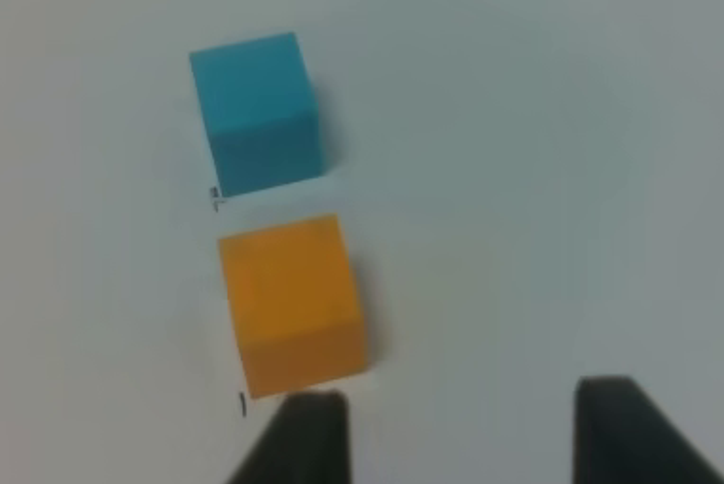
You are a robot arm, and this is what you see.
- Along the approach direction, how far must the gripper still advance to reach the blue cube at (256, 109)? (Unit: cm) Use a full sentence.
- Looking down the gripper's axis, the fingertips are behind the blue cube at (256, 109) by 29.3 centimetres.
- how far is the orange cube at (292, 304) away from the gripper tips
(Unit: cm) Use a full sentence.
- From the fingertips, the distance to the orange cube at (292, 304) comes to 25.2 centimetres.
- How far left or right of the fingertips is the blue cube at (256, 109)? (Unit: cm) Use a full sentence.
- With respect to the gripper tips, the lateral displacement of the blue cube at (256, 109) is 5.0 centimetres left.
